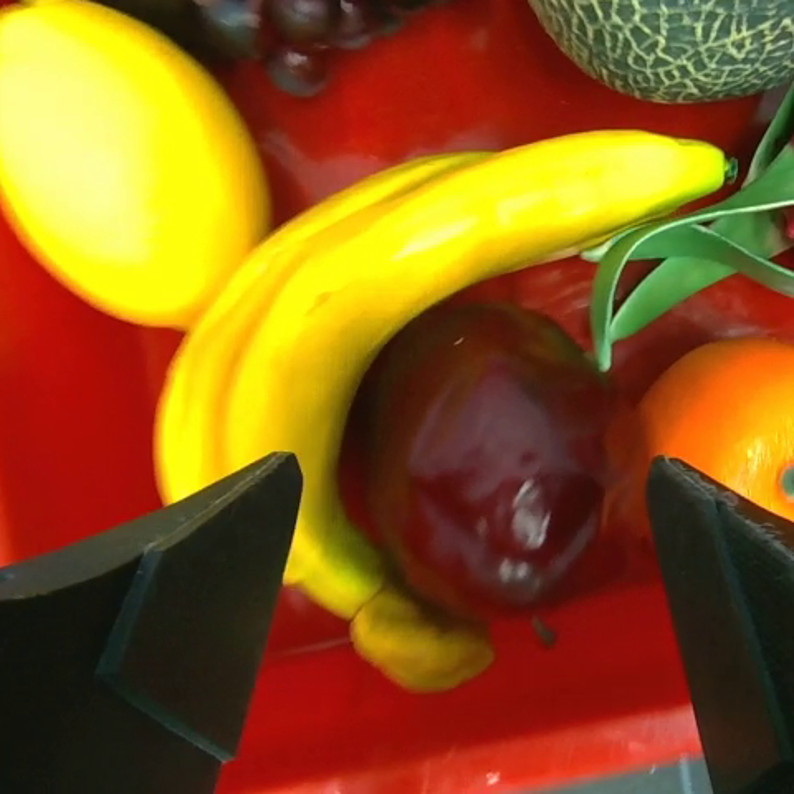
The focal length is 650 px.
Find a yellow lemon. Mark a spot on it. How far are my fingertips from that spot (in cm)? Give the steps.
Where the fingertips would meet: at (470, 474), depth ≈ 14.9 cm
Yellow lemon: at (110, 157), depth ≈ 15.6 cm
Forward = object depth - fingertip depth = 15.6 - 14.9 = 0.7 cm
Right of the fingertips ≈ -8.8 cm
Down from the fingertips ≈ -7.6 cm
Straight-line distance = √(forward² + right² + down²) = √(0.7² + (-8.8)² + (-7.6)²) = 11.6 cm
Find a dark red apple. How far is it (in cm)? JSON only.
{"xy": [480, 454], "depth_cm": 15.2}
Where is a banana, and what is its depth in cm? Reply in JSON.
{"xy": [396, 250], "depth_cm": 15.1}
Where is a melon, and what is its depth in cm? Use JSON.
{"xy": [695, 33], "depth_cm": 13.5}
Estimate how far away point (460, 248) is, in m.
0.15
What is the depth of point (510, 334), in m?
0.16
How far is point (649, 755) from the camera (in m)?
0.15
